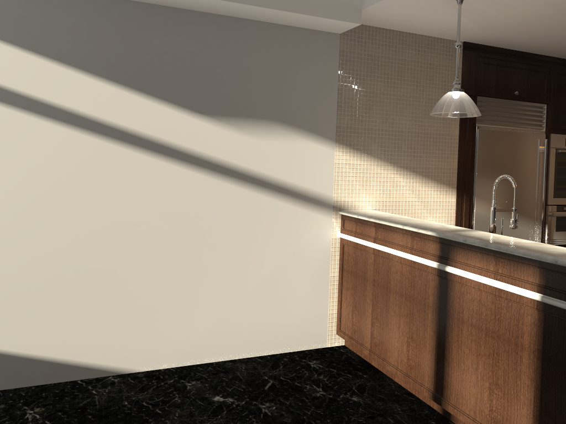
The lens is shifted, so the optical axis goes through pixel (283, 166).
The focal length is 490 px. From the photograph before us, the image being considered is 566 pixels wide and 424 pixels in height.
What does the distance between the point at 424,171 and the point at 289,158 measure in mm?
1285

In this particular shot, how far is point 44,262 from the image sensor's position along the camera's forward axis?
3056 millimetres

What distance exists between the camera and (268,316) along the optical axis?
3.67m

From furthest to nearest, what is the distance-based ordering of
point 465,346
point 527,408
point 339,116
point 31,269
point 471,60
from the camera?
1. point 471,60
2. point 339,116
3. point 31,269
4. point 465,346
5. point 527,408

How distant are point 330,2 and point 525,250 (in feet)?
6.91

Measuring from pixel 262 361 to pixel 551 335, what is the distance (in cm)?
204

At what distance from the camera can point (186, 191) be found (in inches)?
134

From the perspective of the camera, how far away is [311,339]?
150 inches

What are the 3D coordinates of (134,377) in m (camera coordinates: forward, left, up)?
(3.22, 0.98, -1.40)

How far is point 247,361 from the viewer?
354cm

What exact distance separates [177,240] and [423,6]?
7.78 ft

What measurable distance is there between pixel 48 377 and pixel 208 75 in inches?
87.8

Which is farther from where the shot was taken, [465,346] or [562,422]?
[465,346]

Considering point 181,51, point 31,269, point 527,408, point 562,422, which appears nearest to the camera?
point 562,422

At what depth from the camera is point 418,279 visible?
9.94ft

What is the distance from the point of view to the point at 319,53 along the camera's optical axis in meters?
3.78

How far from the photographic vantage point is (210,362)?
3.49 meters

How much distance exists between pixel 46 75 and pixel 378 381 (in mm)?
2944

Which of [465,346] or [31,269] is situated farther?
[31,269]

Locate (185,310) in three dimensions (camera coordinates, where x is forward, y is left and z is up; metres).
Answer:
(3.42, 0.68, -1.01)

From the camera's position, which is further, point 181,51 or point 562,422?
point 181,51

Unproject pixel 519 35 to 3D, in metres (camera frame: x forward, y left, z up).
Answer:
(4.05, -1.97, 1.09)

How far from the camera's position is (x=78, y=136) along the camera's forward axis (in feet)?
10.2
